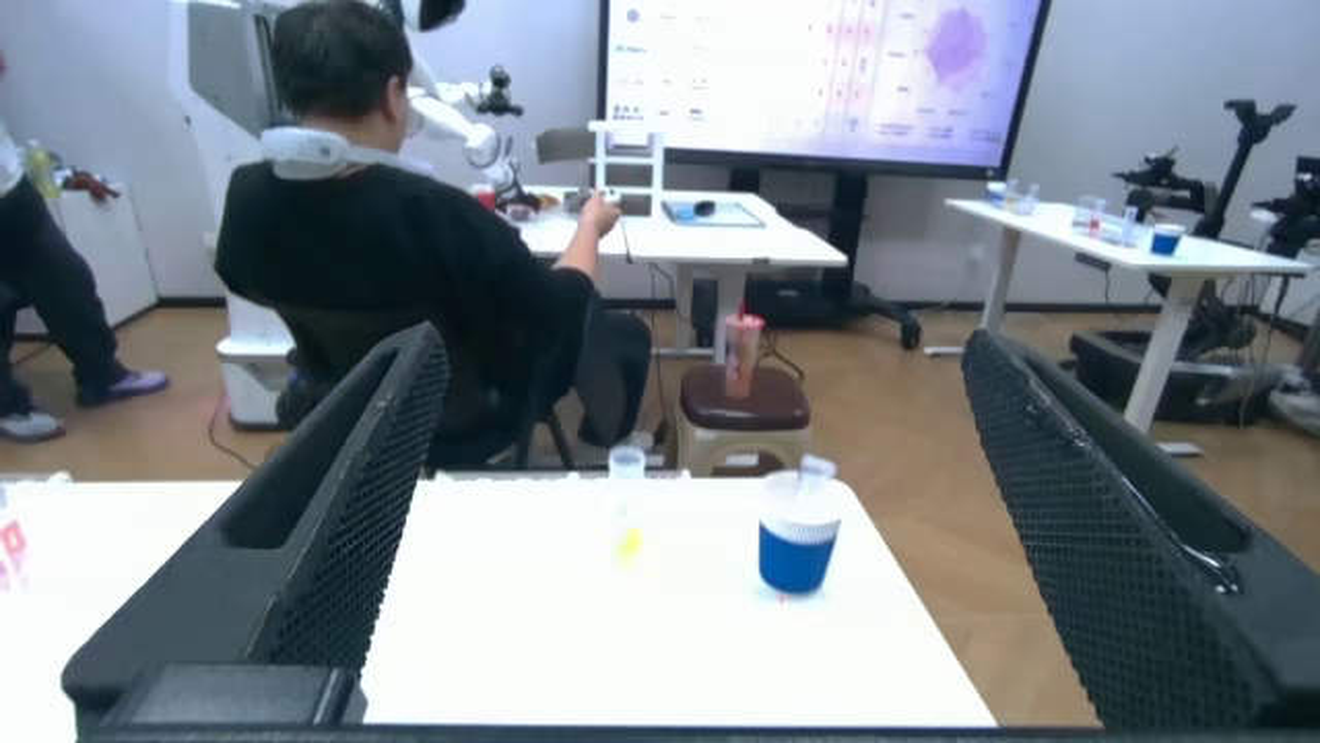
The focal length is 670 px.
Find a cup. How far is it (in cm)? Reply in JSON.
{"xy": [745, 327], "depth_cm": 145.7}
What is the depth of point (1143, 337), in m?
2.742
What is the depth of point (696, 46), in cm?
278.6
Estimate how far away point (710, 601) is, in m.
0.584
